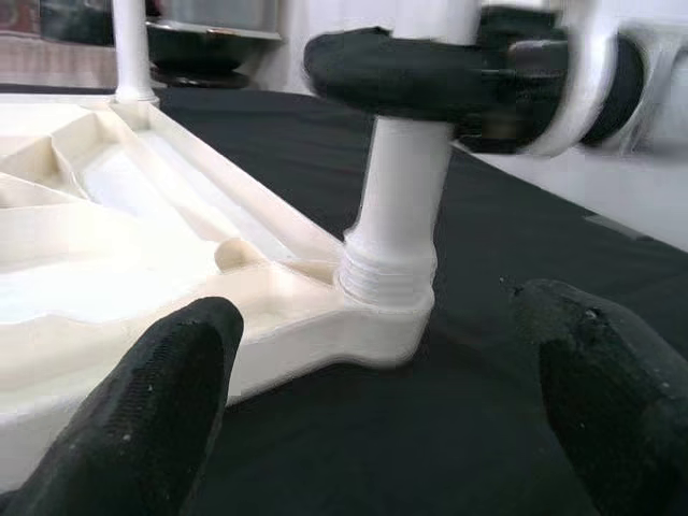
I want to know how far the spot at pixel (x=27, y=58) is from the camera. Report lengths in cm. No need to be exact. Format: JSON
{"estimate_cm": 110}

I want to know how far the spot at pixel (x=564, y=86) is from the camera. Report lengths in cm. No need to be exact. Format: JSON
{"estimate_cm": 17}

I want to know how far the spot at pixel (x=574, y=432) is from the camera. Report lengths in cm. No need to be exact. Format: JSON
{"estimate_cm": 8}

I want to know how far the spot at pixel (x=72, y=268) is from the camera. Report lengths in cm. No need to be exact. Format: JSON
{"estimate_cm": 25}

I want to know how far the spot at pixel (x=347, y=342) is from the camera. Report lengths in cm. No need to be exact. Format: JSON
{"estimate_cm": 22}

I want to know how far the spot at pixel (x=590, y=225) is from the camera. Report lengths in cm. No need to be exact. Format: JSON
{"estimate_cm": 49}

